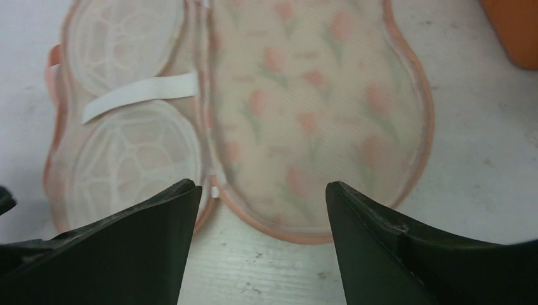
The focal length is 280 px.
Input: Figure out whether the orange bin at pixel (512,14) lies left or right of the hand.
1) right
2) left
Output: 1
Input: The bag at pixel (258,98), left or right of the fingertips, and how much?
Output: left 0.5 centimeters
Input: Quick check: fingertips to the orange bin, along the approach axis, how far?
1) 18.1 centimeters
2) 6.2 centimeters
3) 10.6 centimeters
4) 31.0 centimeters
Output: 3
